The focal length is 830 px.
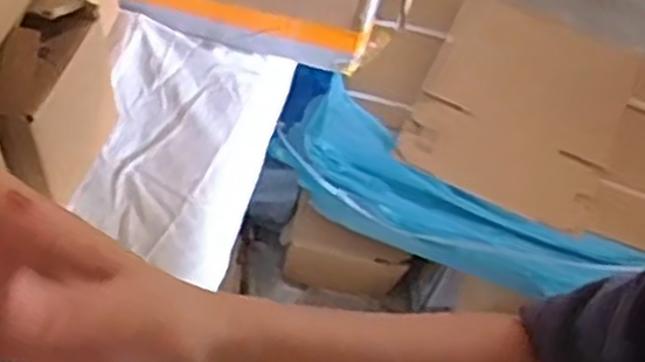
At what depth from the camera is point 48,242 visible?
26.6 cm

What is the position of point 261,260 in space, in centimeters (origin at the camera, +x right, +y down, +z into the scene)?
(-9.2, 12.0, 124.0)

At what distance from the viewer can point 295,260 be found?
118.8 centimetres

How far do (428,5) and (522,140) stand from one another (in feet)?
0.710

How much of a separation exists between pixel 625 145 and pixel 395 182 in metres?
0.257

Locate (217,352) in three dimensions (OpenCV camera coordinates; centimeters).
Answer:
(-3.8, 6.3, 29.9)

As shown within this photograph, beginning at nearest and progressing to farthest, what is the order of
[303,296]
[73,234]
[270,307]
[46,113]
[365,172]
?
[73,234] → [270,307] → [46,113] → [365,172] → [303,296]

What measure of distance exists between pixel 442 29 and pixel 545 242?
0.295 m

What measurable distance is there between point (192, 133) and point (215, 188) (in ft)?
0.151

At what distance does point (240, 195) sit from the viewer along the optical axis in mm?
605

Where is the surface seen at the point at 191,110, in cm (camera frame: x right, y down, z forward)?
(-9.8, -5.3, 61.4)

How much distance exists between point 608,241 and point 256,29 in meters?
0.464

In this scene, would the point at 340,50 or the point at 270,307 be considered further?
the point at 340,50

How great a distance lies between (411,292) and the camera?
123.2 cm

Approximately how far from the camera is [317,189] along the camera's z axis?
0.996m

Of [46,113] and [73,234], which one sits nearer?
[73,234]

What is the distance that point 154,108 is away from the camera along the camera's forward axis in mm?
609

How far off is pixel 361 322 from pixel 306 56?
0.335 m

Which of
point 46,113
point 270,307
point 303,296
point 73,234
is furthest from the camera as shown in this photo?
point 303,296

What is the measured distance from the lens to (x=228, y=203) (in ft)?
1.957

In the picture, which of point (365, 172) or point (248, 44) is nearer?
point (248, 44)

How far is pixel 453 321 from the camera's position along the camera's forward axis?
397 millimetres

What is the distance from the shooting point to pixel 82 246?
27.1 centimetres
